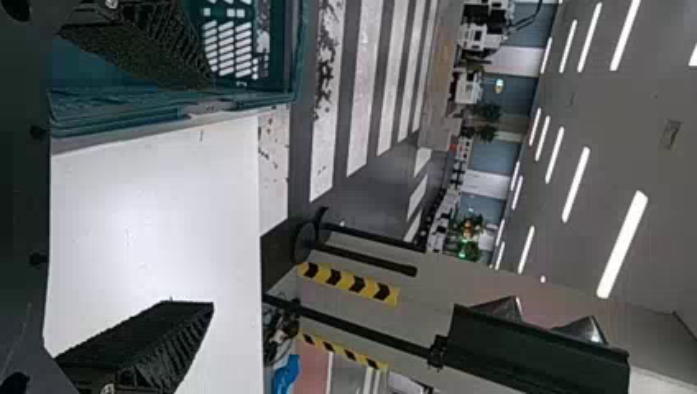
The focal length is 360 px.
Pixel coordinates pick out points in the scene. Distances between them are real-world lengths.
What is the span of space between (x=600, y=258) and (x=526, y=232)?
486.7cm

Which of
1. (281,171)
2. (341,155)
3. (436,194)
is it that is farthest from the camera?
(436,194)

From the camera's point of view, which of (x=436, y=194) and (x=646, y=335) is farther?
(x=436, y=194)

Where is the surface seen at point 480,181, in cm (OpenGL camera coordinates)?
(535.5, 56.8, -1443.7)

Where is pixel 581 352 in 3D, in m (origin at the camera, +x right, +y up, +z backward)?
(0.984, -0.666, -1.496)

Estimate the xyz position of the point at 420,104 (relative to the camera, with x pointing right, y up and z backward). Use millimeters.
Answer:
(1182, 1515, -5909)

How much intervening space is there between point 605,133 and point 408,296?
13.623ft

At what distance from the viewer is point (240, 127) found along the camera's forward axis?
60.2 cm

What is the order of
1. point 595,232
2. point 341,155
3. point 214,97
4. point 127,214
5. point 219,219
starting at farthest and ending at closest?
1. point 595,232
2. point 341,155
3. point 219,219
4. point 127,214
5. point 214,97

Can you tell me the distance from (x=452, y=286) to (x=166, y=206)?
8.351 feet

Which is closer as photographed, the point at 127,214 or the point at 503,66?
the point at 127,214

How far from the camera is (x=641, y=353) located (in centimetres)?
214.2

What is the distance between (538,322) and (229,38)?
261.5 cm

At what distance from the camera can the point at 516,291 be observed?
2.712m

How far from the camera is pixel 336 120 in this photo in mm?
2876

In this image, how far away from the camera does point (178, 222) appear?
0.515 meters

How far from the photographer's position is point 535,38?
12708 mm

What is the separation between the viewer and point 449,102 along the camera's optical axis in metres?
8.993

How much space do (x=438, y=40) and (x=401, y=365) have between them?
5.445 m

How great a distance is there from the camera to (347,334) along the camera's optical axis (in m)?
2.766

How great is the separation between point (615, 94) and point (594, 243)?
2109 mm

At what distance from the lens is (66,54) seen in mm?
340

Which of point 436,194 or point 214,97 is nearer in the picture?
point 214,97
